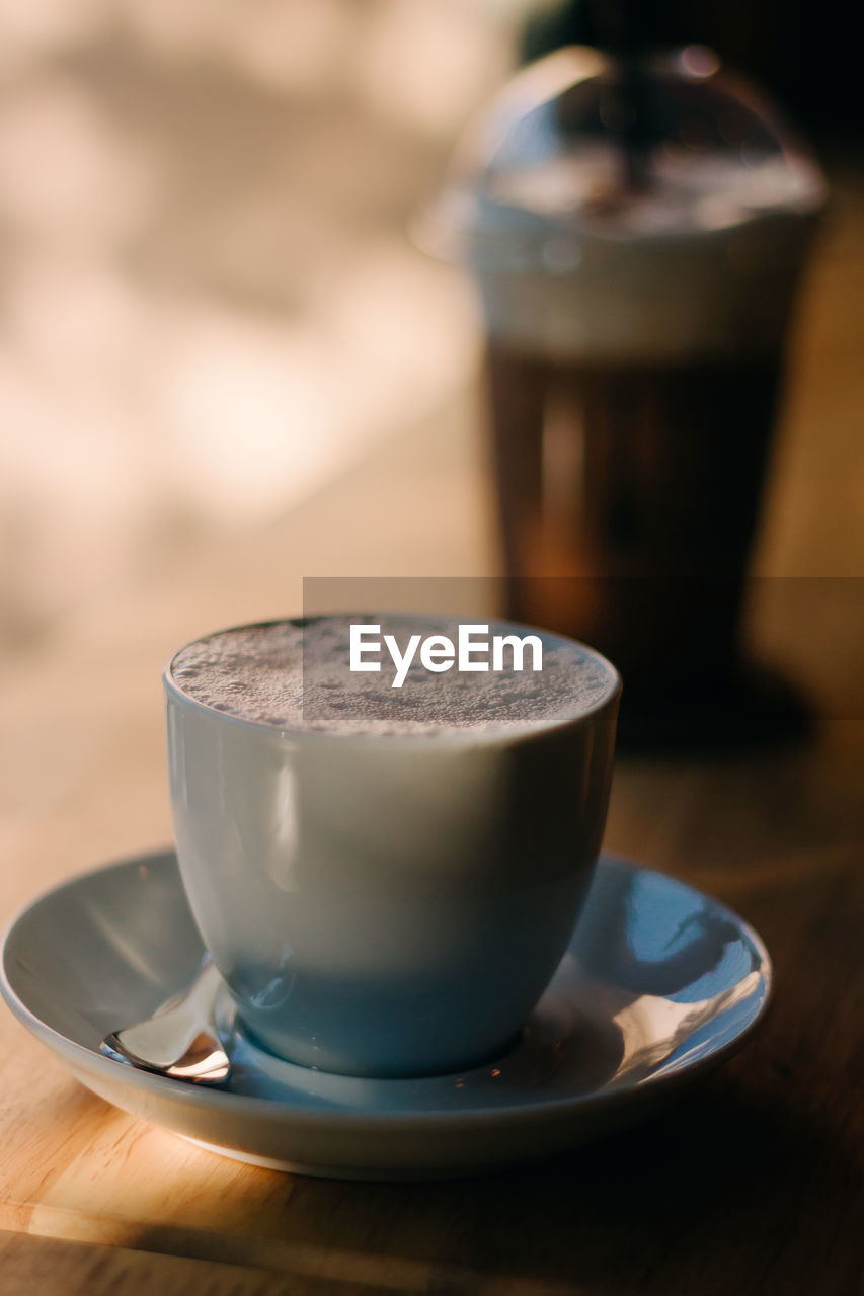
**dist the iced coffee drink @ (636,348) to the cup rim @ (400,740), in mm?**
246 millimetres.

**how wide is the white ceramic cup @ (387,874), more than 34 millimetres?**
Yes.

**Length of the iced coffee drink, in mm?**
190 millimetres.

**Let's figure out how wide the iced coffee drink is. Use mm.**
85 millimetres.

**which one closer to camera, the iced coffee drink or the white ceramic cup @ (387,874)?**
The white ceramic cup.

**Please estimate the real-world length of the cup rim, taking its longest visible dimension. Use mm.**
77 millimetres.

